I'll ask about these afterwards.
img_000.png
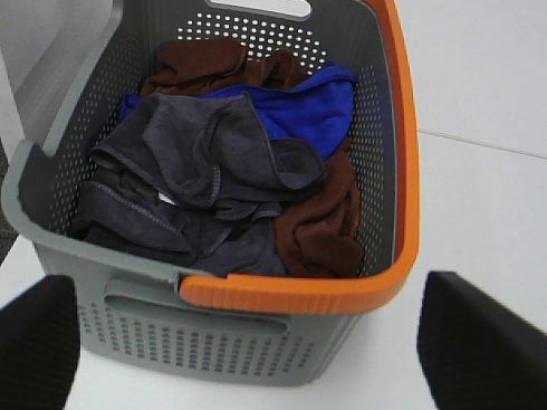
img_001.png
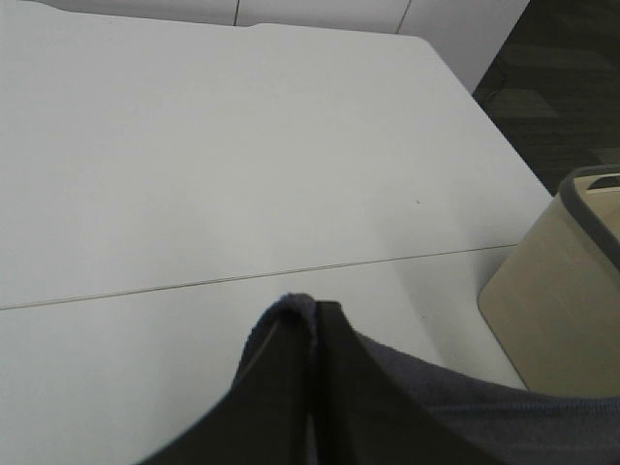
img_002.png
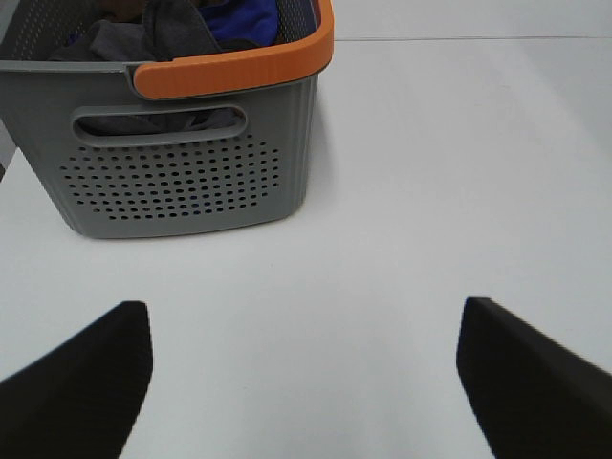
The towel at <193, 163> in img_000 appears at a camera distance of 49.9 centimetres.
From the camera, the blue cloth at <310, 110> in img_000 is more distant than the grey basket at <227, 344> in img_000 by 18.2 centimetres.
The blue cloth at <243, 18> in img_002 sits 57.5 centimetres from the camera.
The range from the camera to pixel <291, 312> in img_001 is 11.0 centimetres.
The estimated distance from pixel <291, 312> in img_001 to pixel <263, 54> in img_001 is 85.3 centimetres.
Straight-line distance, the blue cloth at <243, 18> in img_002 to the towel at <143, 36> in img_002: 14.9 centimetres.
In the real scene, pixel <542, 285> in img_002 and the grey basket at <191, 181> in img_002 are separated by 32.3 centimetres, point to point.
